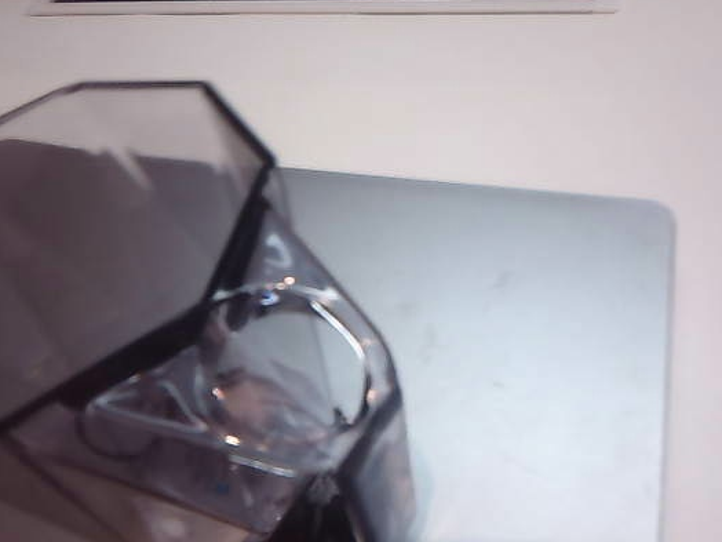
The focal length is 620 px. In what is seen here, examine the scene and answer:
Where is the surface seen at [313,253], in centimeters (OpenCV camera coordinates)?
(-1.8, -0.7, 23.4)

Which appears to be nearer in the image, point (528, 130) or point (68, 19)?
point (528, 130)

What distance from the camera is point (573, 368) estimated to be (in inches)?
7.32

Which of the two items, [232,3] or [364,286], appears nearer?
[364,286]

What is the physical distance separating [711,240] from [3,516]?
0.255 m

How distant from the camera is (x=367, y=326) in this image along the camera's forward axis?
8.22 inches

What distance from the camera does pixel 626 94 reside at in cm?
28.9

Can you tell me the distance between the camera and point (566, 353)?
7.45 inches

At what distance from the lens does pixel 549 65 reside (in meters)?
0.313

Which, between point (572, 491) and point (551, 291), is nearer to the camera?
point (572, 491)

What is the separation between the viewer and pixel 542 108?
0.294m

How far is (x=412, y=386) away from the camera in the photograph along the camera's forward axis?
0.192 meters

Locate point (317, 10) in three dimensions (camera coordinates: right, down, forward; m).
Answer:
(-0.027, -0.160, 0.390)

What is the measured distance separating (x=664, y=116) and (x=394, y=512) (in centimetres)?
21.2

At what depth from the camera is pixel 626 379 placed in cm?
18.1

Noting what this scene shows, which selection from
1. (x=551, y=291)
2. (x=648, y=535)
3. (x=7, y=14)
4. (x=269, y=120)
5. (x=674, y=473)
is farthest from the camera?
(x=7, y=14)

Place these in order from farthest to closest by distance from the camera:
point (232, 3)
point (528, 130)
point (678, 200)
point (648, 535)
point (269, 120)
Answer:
point (232, 3)
point (269, 120)
point (528, 130)
point (678, 200)
point (648, 535)

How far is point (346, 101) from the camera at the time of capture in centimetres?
32.5

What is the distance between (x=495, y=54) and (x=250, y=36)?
0.492 ft

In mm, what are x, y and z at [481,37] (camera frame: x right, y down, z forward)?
(65, -126, 338)

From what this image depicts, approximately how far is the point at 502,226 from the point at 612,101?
11.0cm

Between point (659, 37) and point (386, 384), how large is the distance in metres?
0.237

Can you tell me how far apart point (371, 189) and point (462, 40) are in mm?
139
